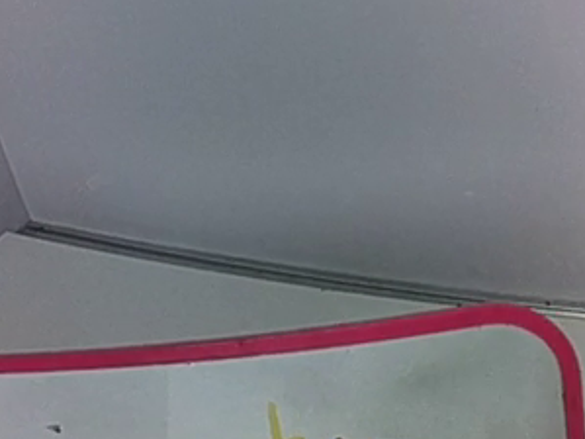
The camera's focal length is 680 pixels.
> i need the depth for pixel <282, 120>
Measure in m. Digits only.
0.603
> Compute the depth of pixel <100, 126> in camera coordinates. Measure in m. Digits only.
0.730
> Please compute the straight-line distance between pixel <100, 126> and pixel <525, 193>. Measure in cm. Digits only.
45.9
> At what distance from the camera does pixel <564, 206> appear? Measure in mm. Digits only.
516
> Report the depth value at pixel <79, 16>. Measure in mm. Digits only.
656
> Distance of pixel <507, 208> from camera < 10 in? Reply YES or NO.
NO
